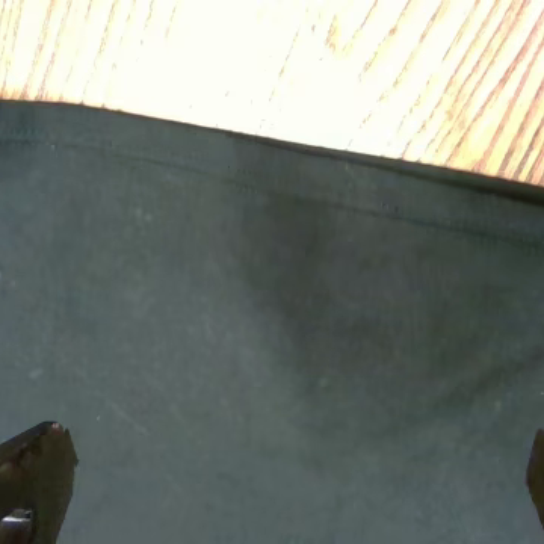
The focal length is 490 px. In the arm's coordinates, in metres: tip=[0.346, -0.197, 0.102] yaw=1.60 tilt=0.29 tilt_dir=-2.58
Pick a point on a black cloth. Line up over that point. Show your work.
Black cloth: at (302, 324)
Spot straight below the gripper: (343, 308)
Gap right in the image ≈ -0.017 m
Gap up in the image ≈ -0.008 m
Image right, in the arm's axes = (cos(yaw), sin(yaw)) = (cos(1.60), sin(1.60)) = (-0.029, 1.000)
Image up, in the arm's axes = (-sin(yaw), cos(yaw)) = (-1.000, -0.029)
Move = gap right × image right + gap up × image up = -0.017 × (-0.029, 1.000) + (-0.008) × (-1.000, -0.029) = (0.008, -0.017) m
Goal = tip + move = (0.346, -0.197) + (0.008, -0.017) = (0.354, -0.214) m
Length of the move = √(0.008² + (-0.017)²) = 0.019 m
Lined up before moving (within 0.02 m)? 0.019 < 0.02, so yes
